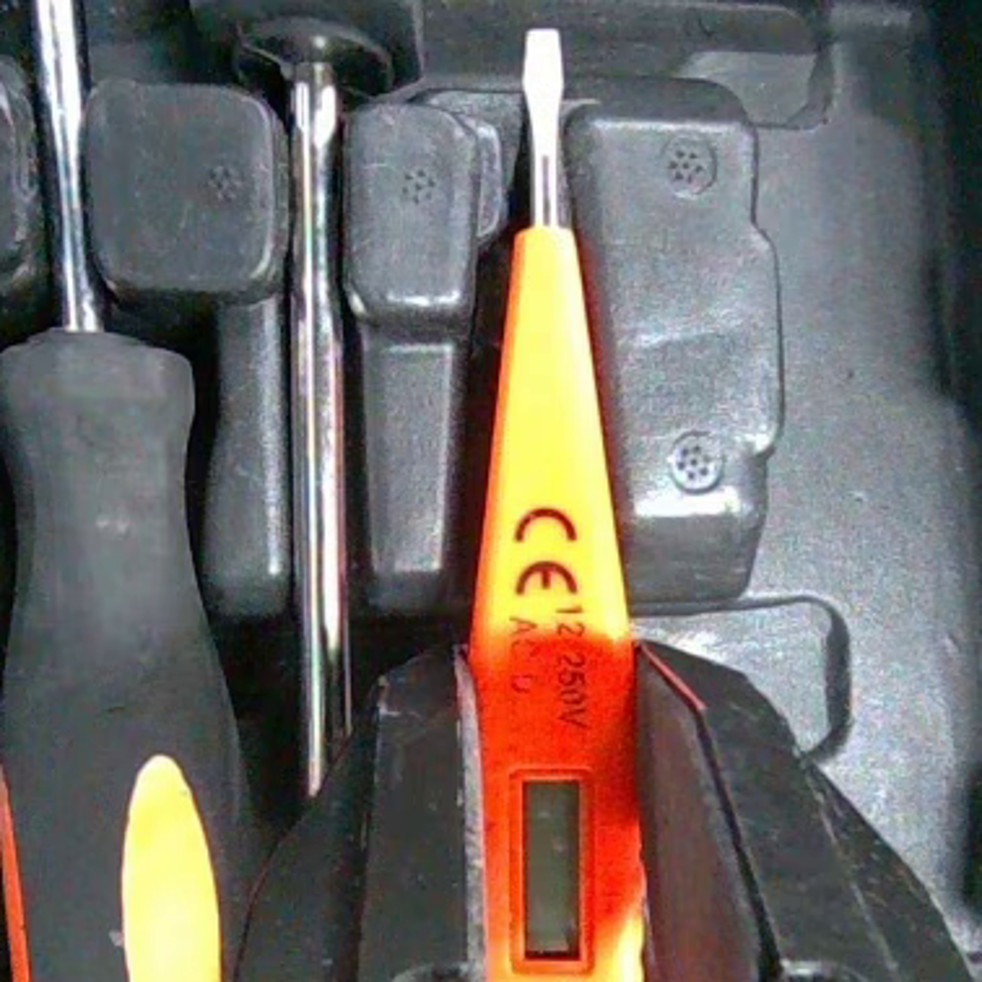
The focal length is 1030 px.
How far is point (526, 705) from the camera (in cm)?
9.6
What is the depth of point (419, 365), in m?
0.098
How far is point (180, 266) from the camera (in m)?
0.093
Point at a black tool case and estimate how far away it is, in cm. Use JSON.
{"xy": [972, 546], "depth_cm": 11.6}
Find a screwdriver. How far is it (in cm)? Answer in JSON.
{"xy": [552, 648], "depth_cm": 9.6}
